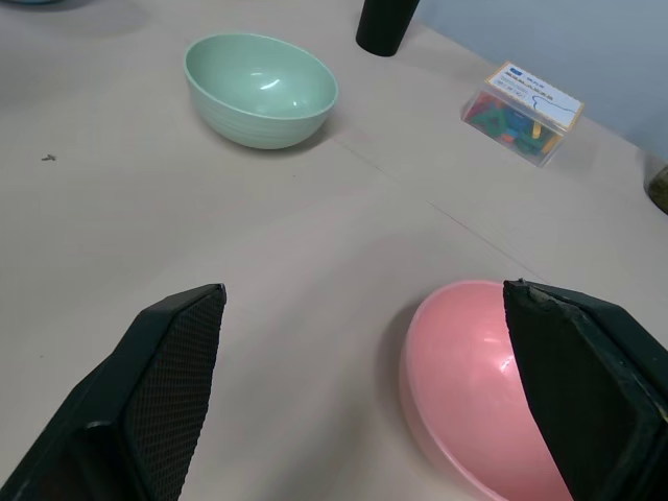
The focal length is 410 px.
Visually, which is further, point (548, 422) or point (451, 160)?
point (451, 160)

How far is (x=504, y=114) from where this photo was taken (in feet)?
1.606

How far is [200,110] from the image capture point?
333 millimetres

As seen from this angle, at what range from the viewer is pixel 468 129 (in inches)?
19.97

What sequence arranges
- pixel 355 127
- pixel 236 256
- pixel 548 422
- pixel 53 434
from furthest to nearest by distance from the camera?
pixel 355 127 → pixel 236 256 → pixel 548 422 → pixel 53 434

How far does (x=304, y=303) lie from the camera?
28.1 cm

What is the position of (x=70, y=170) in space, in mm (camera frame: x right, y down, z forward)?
(-188, -58, 299)

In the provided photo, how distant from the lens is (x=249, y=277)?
28.2 centimetres

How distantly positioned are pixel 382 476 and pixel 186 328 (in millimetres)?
190

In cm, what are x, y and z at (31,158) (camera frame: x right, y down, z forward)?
(-21.5, -6.7, 29.7)

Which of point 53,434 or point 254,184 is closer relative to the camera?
point 53,434

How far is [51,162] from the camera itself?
0.299 metres

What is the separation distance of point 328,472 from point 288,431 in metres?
0.029

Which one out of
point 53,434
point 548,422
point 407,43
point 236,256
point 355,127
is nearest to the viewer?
point 53,434

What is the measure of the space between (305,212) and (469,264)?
146mm

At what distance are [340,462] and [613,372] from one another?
191mm

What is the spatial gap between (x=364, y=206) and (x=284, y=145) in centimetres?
8.6

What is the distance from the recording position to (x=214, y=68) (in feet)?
1.209

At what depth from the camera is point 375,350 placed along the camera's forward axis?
10.68 inches

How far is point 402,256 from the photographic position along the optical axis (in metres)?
0.336

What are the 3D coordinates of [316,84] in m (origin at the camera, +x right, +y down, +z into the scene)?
(-0.011, -0.161, 0.398)

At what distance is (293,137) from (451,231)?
6.41 inches

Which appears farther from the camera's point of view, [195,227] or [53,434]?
[195,227]
